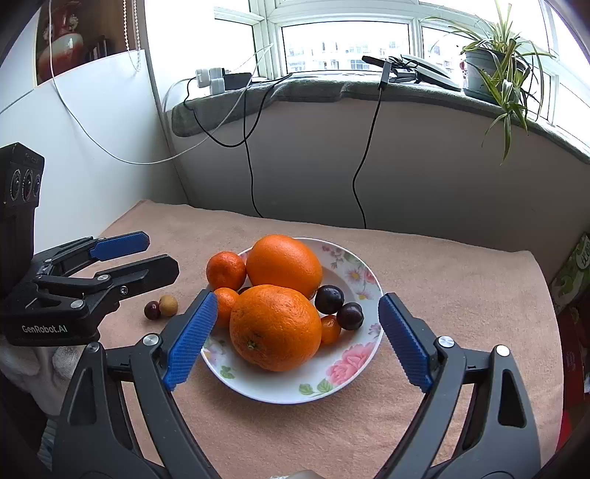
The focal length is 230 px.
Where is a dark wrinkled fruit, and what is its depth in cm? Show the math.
Pixel: (328, 296)
Edges: (326, 314), (332, 285)
Size in pixels = √((332 - 326)² + (314 - 285)²) = 30 px
Actual size ≈ 2.7 cm
Distance from the camera = focal length × actual size / size in pixels = 230 × 2.7 / 30 = 20.7 cm
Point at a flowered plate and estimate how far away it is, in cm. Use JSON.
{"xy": [341, 361], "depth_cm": 16.2}
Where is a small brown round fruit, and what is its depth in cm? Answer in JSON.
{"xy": [169, 305], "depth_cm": 22.3}
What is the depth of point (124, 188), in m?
0.423
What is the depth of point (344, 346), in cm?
17.7
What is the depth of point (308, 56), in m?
0.919
